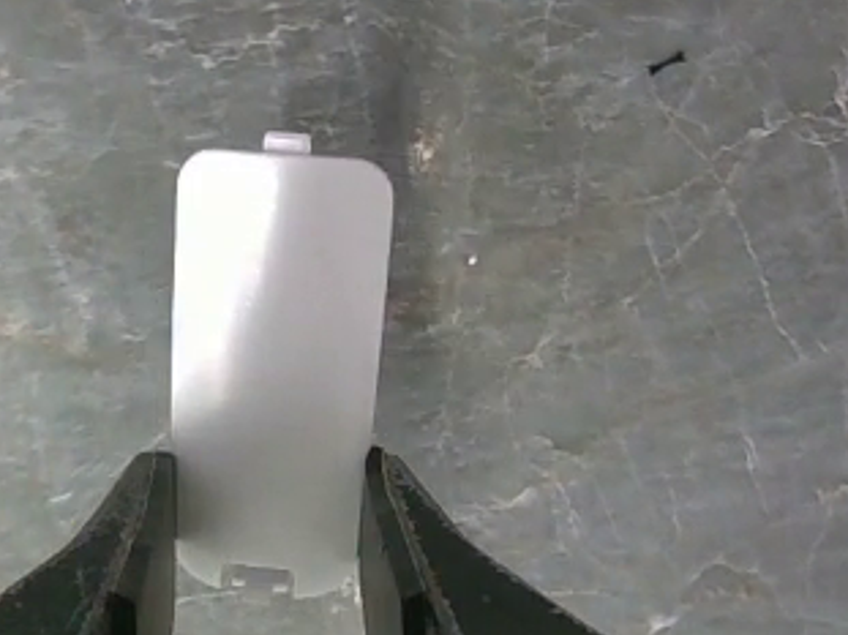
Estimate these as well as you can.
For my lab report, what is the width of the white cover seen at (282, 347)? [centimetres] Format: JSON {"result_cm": 2.8}
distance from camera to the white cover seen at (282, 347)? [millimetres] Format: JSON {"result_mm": 143}
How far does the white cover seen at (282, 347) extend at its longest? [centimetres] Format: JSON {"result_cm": 6.1}
